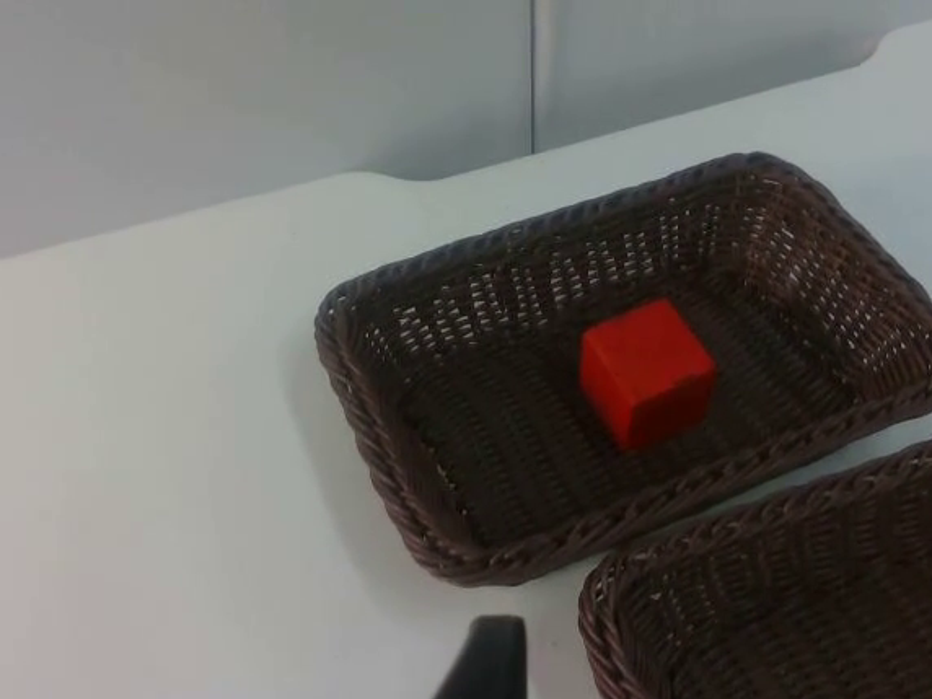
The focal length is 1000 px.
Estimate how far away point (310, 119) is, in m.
0.631
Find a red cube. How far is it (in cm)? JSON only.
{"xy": [646, 370], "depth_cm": 48.5}
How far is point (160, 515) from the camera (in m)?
0.517
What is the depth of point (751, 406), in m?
0.541
